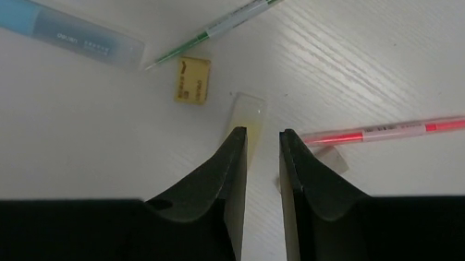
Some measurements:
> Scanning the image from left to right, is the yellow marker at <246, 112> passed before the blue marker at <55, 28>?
No.
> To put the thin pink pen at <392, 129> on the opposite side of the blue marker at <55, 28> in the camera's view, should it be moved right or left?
Left.
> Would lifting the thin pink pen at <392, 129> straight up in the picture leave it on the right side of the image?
Yes.
